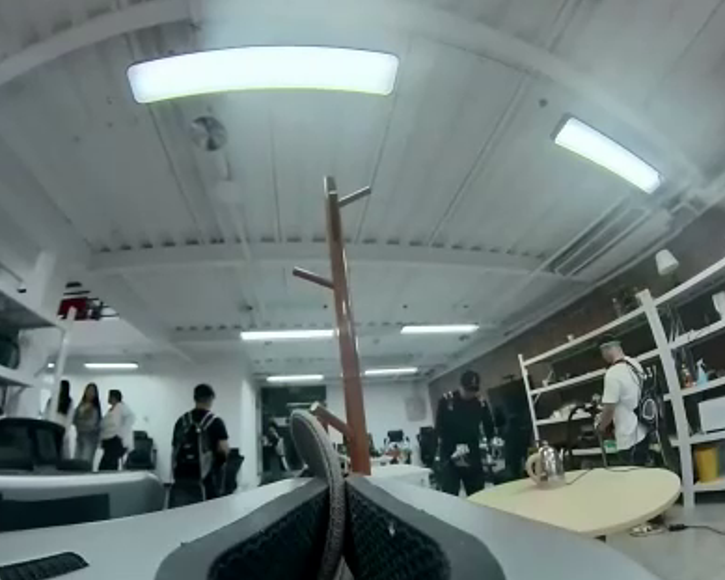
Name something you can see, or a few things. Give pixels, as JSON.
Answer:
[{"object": "coat stand", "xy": [340, 334]}, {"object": "grey brim", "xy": [334, 498]}]

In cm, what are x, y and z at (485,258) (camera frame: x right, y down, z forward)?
(125.3, -34.6, 283.2)

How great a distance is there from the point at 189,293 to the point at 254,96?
2.416 metres

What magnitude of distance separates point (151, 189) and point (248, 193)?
2.350 ft

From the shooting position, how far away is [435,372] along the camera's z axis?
4868mm

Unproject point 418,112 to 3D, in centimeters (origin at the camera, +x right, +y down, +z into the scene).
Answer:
(33.7, -104.9, 158.1)

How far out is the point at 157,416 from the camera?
138.26 inches

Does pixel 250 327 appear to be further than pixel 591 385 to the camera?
Yes

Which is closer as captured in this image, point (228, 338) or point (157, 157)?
point (157, 157)

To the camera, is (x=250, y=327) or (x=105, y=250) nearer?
(x=105, y=250)

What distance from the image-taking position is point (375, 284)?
3.249 meters

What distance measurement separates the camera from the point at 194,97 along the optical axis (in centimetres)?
128.4

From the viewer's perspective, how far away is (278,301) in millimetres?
3405

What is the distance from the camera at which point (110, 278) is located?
2301 mm

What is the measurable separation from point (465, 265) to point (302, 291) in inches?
70.73

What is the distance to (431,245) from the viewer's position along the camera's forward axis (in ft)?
8.965

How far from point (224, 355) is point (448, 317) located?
3.641 m

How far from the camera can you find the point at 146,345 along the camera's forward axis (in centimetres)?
360.0
